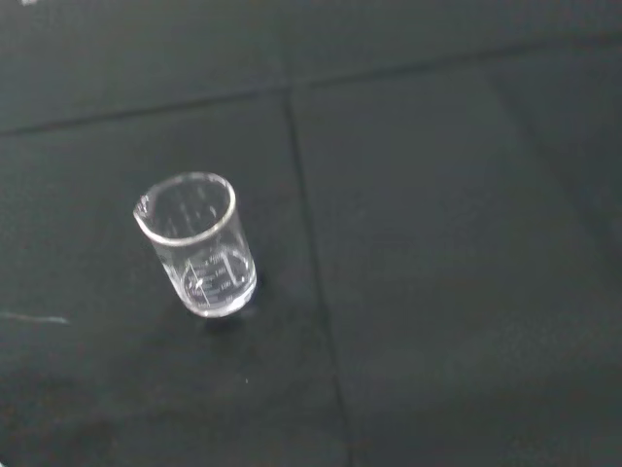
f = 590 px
The surface at 72,396 has a depth from the camera of 434 millimetres.
The extra depth of the surface at 233,298 over the surface at 606,442 is 83 millimetres.
The camera's distance to the surface at 319,158 comes out to 569 millimetres.
Comparing how far the surface at 449,74 and the surface at 522,383 are from the camera, the nearer is the surface at 522,383.
A straight line from the surface at 233,298 to the surface at 606,442 would be 270 millimetres long.
